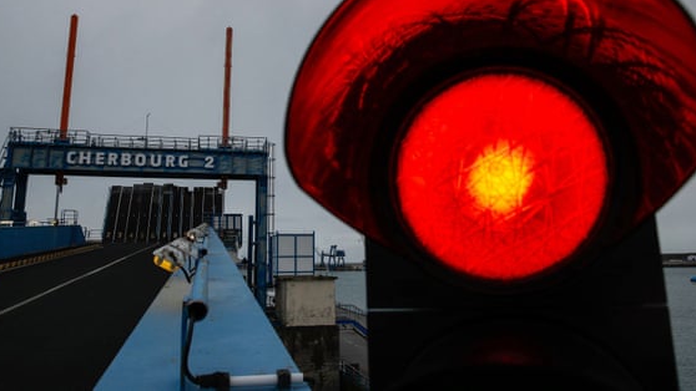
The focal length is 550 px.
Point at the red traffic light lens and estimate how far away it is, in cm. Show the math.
Pixel: (502, 176)
Edge pixels: (399, 196), (606, 156)
Size in pixels = √((606 − 399)² + (196 − 156)²) = 211 px
True size ≈ 20.0 cm
Depth = focal length × true size ÷ size in pixels = 550 × 20.0 ÷ 211 = 52.1 cm
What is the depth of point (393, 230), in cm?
56.0
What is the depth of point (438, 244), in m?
0.55
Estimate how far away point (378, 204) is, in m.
0.57
